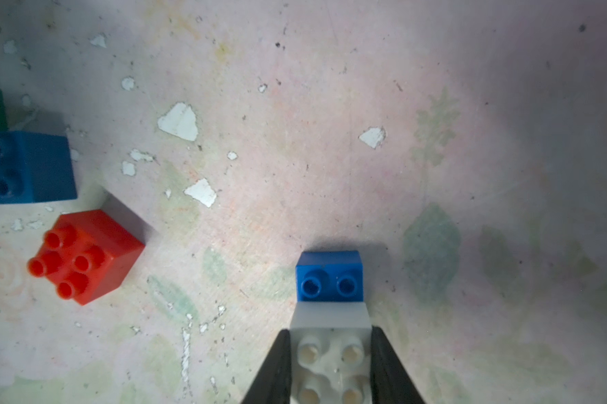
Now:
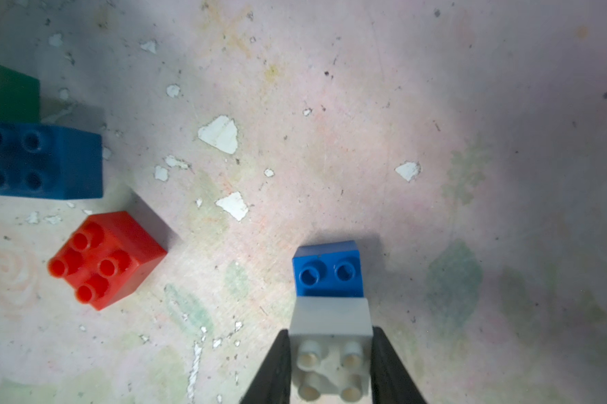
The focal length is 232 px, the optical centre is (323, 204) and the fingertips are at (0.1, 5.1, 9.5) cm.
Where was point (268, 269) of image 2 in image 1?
[243, 252]
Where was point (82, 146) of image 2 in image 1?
[47, 149]
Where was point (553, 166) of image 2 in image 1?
[528, 114]
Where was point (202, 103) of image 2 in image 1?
[158, 92]
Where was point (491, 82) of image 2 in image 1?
[453, 29]
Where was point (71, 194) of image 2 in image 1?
[42, 197]
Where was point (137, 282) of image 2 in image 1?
[119, 276]
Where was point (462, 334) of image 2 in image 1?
[444, 299]
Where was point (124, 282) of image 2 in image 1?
[102, 276]
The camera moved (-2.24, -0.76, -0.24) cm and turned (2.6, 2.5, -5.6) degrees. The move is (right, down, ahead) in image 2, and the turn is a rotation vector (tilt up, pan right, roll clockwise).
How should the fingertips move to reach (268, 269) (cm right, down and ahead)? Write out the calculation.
Match in image 1: (243, 252)
Lens distortion: small
Without the rotation = (243, 252) rotated by (-2.6, -2.5, 5.6) degrees = (226, 255)
Shift in x = 226 - 268 = -42 px
Pixels from centre = 226 - 323 = -97 px
Depth = (focal length × move right - pixels from centre × move ahead) / shift = (232 × (-2.24) - (-97) × (-0.24)) / (-42) = (-519.68 - 23.28) / (-42) = -542.96 / (-42) = 12.9 cm
Right of the camera ≈ -3.1 cm
Down from the camera ≈ 3.4 cm
Offset = (right, down, depth) - fingertips = (-3.1, 3.4, 12.9) - (0.1, 5.1, 9.5) = (-3.2, -1.7, 3.4) cm
Between the fingers? no
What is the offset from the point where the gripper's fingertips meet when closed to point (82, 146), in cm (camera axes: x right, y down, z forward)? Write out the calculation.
Match in image 1: (47, 149)
Lens distortion: small
Without the rotation = (47, 149) rotated by (-2.6, -2.5, 5.6) degrees = (32, 129)
Shift in x = 32 - 82 = -50 px
Pixels from centre = 32 - 323 = -291 px
Depth = (focal length × move right - pixels from centre × move ahead) / shift = (232 × (-2.24) - (-291) × (-0.24)) / (-50) = (-519.68 - 69.84) / (-50) = -589.52 / (-50) = 11.8 cm
Right of the camera ≈ -12.3 cm
Down from the camera ≈ -2.8 cm
Offset = (right, down, depth) - fingertips = (-12.3, -2.8, 11.8) - (0.1, 5.1, 9.5) = (-12.4, -7.9, 2.3) cm
Between the fingers? no
